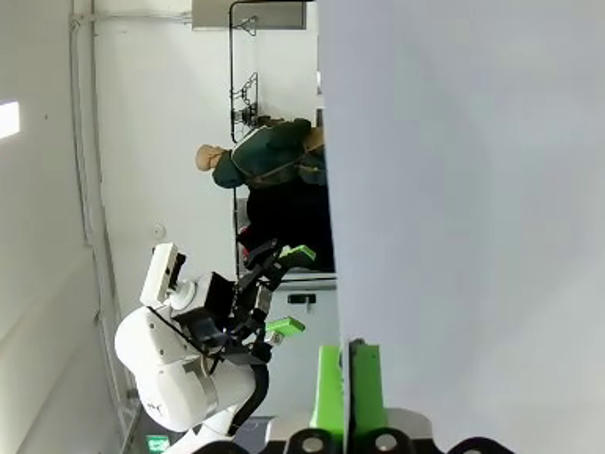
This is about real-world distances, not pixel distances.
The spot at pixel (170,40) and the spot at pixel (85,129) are 0.94 m apart.
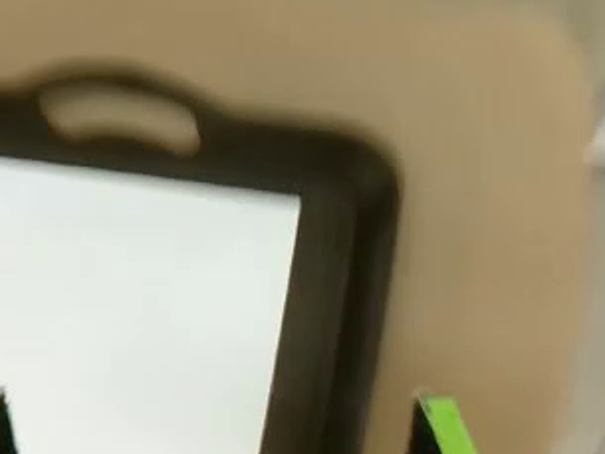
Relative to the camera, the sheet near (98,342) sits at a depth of 0.34 m.
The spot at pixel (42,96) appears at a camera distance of 0.35 m.
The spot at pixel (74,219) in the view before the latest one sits 4.03 m from the camera.
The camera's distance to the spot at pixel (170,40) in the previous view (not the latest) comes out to 4.10 m.
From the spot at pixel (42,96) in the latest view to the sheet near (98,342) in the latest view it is 0.13 m.
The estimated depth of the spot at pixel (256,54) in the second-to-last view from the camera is 4.15 m.
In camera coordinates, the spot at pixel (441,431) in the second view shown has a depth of 0.12 m.
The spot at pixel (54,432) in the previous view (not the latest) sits 3.43 m from the camera.
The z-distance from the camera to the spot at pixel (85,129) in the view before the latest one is 4.07 m.
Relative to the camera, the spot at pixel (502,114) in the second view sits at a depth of 0.36 m.
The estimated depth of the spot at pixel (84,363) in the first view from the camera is 4.13 m.
